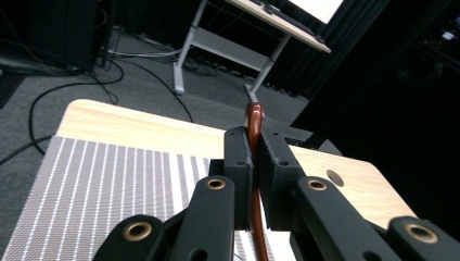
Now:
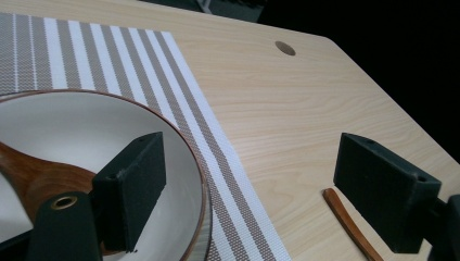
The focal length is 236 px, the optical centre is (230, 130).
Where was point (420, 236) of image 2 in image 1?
on the gripper
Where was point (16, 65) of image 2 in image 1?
[154, 199]
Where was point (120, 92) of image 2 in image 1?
hidden
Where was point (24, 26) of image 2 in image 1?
[158, 162]
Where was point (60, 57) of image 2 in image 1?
[178, 190]
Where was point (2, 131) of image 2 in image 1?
out of view
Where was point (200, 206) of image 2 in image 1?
out of view
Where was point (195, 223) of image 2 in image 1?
out of view
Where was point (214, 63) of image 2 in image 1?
hidden
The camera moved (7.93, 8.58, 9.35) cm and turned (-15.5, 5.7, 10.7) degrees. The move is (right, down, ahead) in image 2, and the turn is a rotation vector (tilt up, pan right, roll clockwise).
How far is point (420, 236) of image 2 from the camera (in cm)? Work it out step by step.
In image 1: it moves with the camera, so can't triangulate
Estimated depth ≈ 6.9 cm
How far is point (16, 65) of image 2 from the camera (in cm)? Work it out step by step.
In image 1: (154, 199)
Lens distortion: small
Corrected for the turn = (154, 199) rotated by (15.5, -5.7, -10.7) degrees = (140, 150)
Disparity in x = 140 − 16 = 124 px
Pixels from centre = 140 − 230 = -90 px
Depth = (focal length × move right − pixels from centre × move ahead) / disparity = (236 × 7.93 − (-90) × 9.35) / 124 = (1871.48 − (-841.5)) / 124 = 2712.98 / 124 = 21.9 cm
